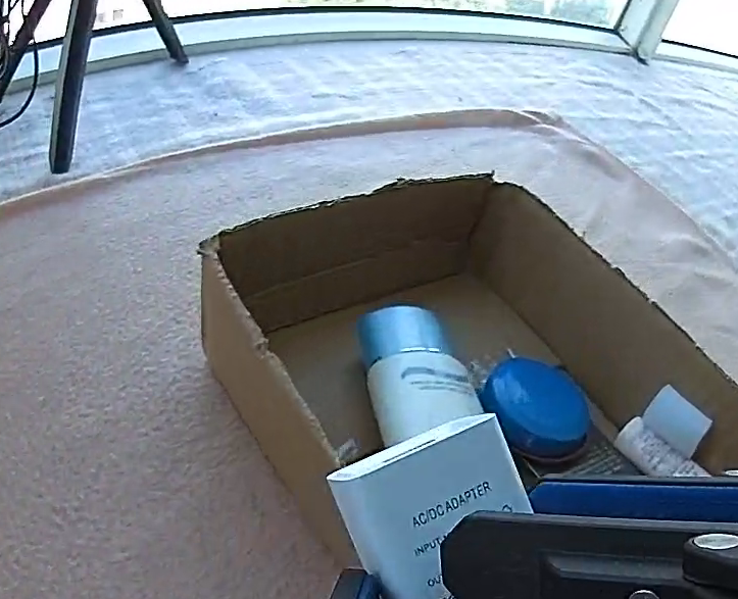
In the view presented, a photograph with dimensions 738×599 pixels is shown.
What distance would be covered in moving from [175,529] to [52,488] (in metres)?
0.06

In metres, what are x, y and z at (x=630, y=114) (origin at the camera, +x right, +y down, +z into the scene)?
(0.290, -0.225, 0.664)

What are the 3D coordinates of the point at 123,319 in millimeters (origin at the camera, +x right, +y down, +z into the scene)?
(-120, 6, 291)

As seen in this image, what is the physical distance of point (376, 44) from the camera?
0.64m

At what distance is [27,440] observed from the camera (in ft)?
0.77

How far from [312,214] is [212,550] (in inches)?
5.63

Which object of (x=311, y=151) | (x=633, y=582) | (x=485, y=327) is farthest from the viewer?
(x=311, y=151)

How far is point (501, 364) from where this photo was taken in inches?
10.81

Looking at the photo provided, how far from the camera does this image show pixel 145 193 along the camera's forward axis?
0.37m

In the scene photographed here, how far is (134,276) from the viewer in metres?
0.31

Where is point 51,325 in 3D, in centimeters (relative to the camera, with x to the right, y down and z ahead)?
(-15.6, 0.6, 28.1)

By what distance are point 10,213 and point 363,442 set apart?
0.851 ft

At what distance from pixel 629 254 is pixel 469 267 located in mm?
146

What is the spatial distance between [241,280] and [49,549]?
13.4cm

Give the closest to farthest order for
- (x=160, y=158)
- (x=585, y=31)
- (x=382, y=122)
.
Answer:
(x=160, y=158), (x=382, y=122), (x=585, y=31)

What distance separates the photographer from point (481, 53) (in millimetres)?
689

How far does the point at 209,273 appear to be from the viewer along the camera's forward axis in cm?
23.5

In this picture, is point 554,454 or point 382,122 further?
point 382,122

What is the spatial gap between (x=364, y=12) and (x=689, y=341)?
546 millimetres

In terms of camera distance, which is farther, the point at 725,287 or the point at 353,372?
the point at 725,287

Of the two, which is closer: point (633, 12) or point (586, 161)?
point (586, 161)

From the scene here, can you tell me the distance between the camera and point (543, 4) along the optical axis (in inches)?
31.04

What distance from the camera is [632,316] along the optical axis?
0.914 feet
